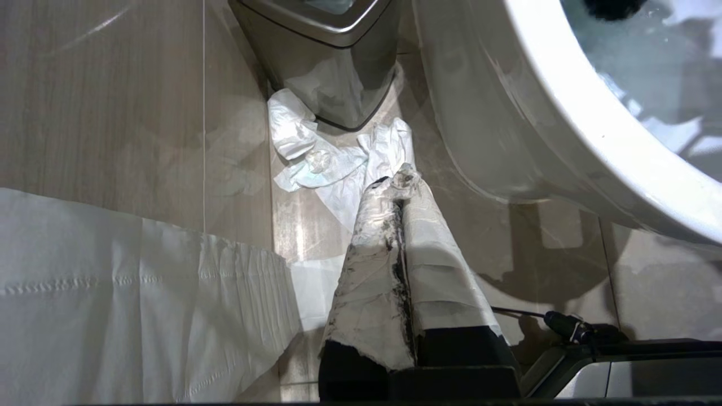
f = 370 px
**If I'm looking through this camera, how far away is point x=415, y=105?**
74.6 cm

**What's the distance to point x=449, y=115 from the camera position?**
66.3 cm

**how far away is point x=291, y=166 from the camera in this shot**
72.3 cm

